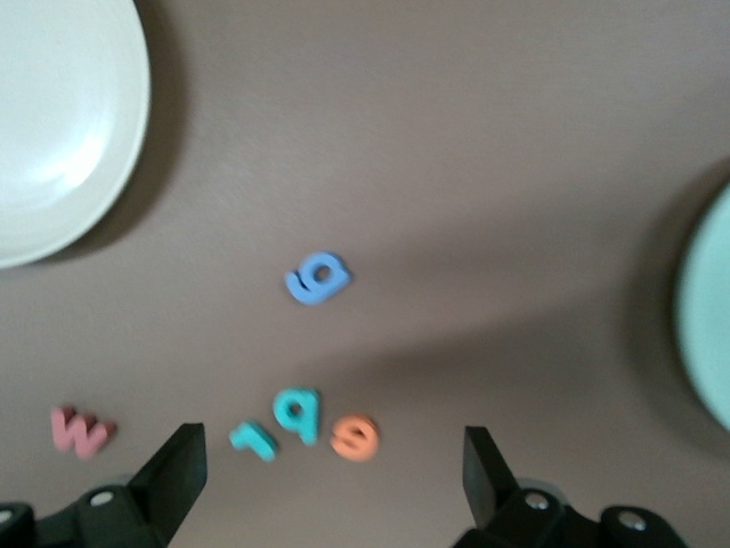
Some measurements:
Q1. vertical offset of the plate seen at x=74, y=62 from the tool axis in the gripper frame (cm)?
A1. 16.7 cm up

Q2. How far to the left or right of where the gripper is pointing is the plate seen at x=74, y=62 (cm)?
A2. 14.9 cm to the left

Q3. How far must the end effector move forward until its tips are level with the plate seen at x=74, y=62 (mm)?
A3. 98 mm

